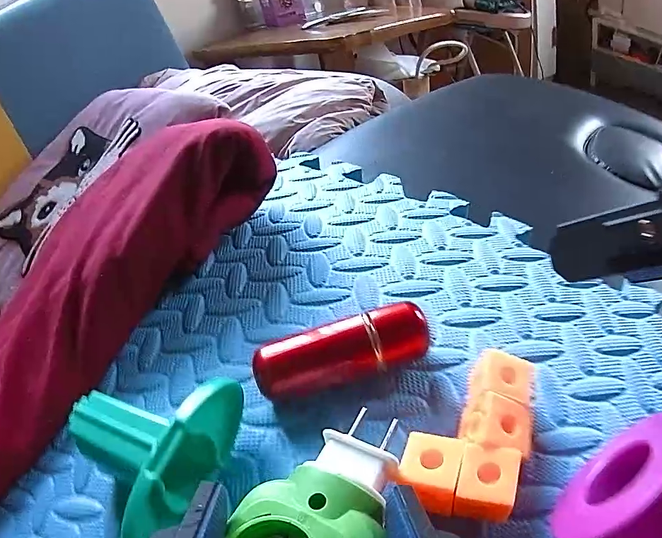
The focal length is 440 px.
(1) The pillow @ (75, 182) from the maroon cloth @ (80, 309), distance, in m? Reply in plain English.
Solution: 0.404 m or so.
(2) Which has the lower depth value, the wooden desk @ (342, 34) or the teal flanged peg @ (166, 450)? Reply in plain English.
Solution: The nearer one is the teal flanged peg.
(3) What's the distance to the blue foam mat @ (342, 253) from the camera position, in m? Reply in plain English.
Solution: Somewhere near 0.252 m.
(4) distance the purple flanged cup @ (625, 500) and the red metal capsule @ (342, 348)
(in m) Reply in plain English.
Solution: It's about 0.115 m.
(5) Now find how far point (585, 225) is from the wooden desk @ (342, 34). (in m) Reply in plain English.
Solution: The distance is about 0.868 m.
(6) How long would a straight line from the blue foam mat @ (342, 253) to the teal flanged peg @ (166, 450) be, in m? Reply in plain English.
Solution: Roughly 0.155 m in a straight line.
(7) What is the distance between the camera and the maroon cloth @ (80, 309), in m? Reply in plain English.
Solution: Its depth is about 0.202 m.
